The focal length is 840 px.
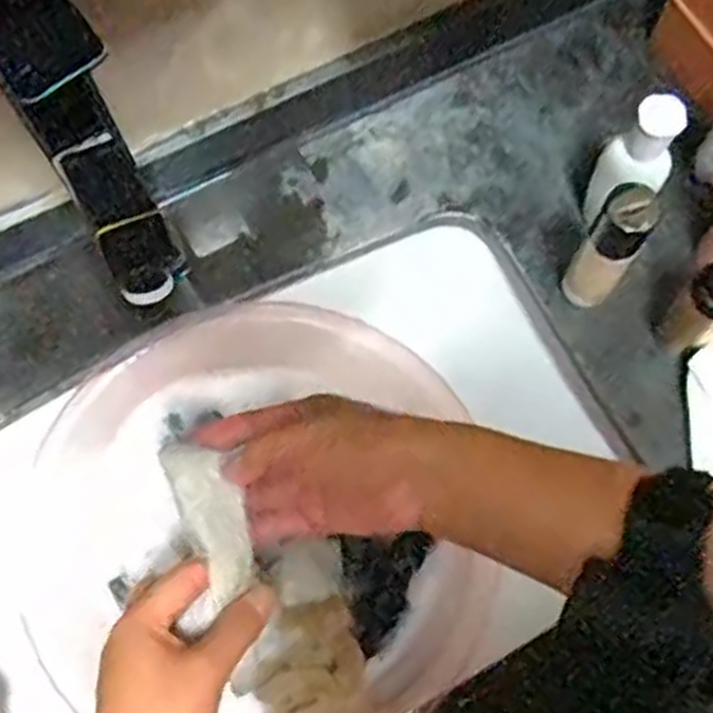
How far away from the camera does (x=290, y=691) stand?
1.818ft

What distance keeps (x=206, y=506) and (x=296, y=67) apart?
31.9cm

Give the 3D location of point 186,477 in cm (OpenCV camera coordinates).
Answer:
(-9.3, 6.6, 45.6)

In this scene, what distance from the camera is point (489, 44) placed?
2.183 ft

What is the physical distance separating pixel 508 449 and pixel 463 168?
288 millimetres

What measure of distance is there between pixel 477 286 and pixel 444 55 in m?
0.183

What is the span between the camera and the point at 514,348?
28.44 inches

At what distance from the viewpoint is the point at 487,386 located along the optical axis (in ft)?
2.442

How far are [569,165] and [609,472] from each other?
0.310 m

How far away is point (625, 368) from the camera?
0.585 m

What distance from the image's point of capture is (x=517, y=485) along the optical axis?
419 mm

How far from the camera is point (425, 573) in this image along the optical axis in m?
0.602

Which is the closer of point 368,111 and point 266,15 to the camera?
point 266,15

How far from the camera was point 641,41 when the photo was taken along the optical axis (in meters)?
0.660

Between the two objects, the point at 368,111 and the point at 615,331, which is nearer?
the point at 615,331

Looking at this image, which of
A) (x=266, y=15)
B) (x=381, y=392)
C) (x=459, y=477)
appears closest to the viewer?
(x=459, y=477)

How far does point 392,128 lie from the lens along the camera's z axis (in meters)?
0.657

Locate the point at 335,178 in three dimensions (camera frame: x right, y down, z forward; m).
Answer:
(-0.015, -0.133, 0.640)

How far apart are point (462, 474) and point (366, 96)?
14.40 inches

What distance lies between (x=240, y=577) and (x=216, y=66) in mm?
323

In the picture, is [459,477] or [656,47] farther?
[656,47]

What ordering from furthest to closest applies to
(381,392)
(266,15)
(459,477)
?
(381,392), (266,15), (459,477)

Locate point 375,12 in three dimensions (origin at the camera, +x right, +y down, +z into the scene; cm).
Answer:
(1.4, -25.5, 64.2)
